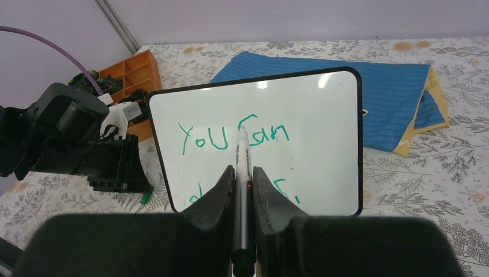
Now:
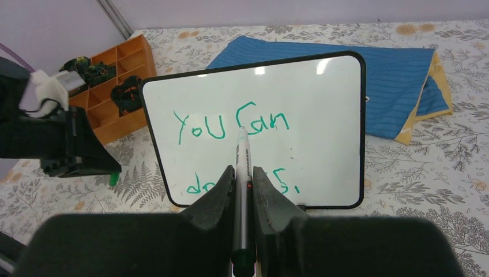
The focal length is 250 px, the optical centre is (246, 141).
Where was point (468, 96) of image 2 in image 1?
[464, 109]
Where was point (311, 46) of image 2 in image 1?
[311, 61]
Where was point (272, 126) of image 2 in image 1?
[273, 138]
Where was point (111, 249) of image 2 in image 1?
on the gripper
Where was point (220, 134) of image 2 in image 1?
[223, 145]
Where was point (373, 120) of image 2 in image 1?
[371, 132]
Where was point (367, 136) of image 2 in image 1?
[366, 148]
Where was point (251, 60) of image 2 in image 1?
[254, 75]
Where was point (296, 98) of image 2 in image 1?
[296, 111]
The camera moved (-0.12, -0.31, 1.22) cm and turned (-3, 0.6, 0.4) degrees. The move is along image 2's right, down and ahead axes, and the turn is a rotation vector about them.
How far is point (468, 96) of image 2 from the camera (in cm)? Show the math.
Same point in image 1: (464, 109)
Lens distortion: small
Corrected for the turn = (464, 109) rotated by (3, -0.6, -0.4) degrees = (461, 94)
Disparity in x = 461 - 468 = -7 px, too small to triangulate
Depth by eye ~ 42.4 cm
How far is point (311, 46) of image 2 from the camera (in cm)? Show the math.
Same point in image 1: (311, 61)
Lens distortion: small
Corrected for the turn = (311, 61) rotated by (3, -0.6, -0.4) degrees = (309, 46)
Disparity in x = 309 - 311 = -2 px, too small to triangulate
Depth by eye ~ 58.5 cm
